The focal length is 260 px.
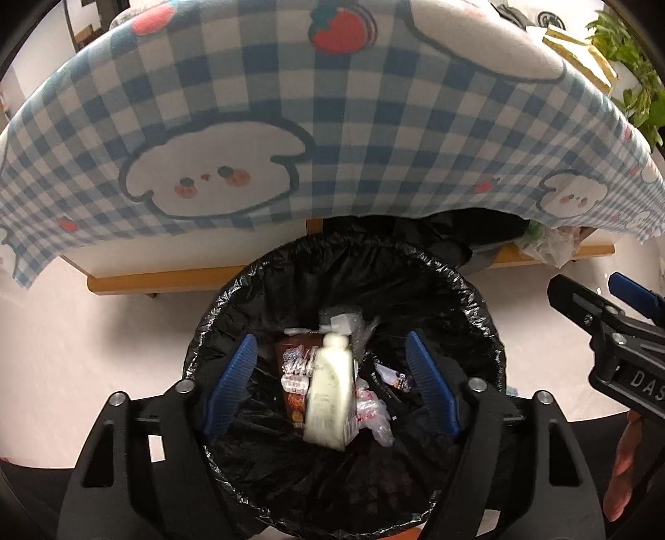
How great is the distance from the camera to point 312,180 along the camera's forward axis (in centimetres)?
15.0

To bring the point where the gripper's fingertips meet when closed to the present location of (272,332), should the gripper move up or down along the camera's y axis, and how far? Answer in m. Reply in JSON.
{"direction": "down", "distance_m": 0.037}

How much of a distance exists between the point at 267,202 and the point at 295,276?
0.309 ft

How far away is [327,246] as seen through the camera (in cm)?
22.4

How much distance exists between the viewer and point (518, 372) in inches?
16.65

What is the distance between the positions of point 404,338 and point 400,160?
0.732ft

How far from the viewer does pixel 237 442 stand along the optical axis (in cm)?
19.2

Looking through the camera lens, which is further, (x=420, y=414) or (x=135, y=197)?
(x=420, y=414)

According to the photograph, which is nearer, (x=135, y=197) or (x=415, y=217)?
(x=135, y=197)

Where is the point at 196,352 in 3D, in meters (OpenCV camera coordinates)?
(-0.108, 0.065, 0.180)

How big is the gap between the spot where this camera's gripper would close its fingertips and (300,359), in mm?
207

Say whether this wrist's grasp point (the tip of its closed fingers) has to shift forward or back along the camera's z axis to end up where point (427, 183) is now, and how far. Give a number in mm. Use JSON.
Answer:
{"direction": "forward", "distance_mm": 29}

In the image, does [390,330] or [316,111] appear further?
[390,330]

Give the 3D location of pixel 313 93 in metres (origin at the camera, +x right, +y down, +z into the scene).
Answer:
(-0.008, -0.080, 0.094)

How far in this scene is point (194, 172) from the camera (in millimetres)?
126

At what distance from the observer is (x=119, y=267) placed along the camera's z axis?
10.78 inches

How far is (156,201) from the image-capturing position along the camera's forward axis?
0.14 m

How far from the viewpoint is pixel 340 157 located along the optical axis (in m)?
0.13

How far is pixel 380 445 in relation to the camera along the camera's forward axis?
0.28 metres

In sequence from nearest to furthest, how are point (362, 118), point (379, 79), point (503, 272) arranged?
point (379, 79)
point (362, 118)
point (503, 272)

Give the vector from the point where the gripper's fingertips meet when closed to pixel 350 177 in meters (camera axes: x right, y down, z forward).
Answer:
(0.013, -0.094, 0.019)

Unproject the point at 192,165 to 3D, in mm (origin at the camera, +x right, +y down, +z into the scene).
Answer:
(-78, -61, 121)

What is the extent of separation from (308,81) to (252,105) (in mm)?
28

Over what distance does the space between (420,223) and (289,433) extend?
31.3cm

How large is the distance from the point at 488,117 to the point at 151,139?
183 millimetres

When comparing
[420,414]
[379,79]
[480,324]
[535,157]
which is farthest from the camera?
[420,414]

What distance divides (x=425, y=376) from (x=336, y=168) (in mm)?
119
